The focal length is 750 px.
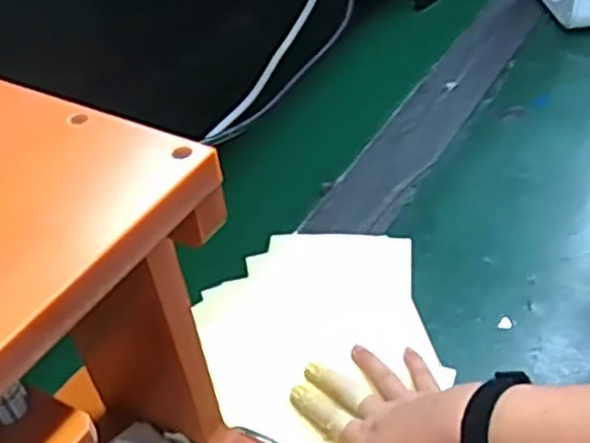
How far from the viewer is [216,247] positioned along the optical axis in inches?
29.55

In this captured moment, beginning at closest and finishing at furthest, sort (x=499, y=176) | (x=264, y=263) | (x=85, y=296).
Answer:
1. (x=85, y=296)
2. (x=264, y=263)
3. (x=499, y=176)

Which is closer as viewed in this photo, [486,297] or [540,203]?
[486,297]

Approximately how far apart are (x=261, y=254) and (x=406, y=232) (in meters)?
0.15

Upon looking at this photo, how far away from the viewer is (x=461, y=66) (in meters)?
0.97

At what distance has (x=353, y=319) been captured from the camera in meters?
0.67

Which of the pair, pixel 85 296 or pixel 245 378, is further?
pixel 245 378

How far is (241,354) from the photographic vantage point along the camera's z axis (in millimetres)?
657

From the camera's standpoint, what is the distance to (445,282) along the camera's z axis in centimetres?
70.4

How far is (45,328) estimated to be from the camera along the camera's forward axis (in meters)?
0.23

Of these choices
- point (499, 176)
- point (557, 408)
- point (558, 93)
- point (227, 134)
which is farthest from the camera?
point (558, 93)

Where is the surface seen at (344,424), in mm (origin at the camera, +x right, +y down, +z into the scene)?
(38, 156, 575)

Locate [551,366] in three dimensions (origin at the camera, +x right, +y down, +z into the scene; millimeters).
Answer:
(220, 124, 625)

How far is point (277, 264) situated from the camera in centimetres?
72.9

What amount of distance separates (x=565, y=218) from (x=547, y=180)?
0.177ft

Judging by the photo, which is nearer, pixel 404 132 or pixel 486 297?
pixel 486 297

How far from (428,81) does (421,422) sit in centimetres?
55.9

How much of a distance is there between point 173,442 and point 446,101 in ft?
1.97

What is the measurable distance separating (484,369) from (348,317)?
0.420 ft

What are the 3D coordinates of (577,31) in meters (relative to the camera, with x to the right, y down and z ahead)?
(0.411, -0.277, 1.063)

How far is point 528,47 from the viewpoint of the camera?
1.02m

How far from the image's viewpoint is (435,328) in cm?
66.5

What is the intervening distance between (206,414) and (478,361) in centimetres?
30.0
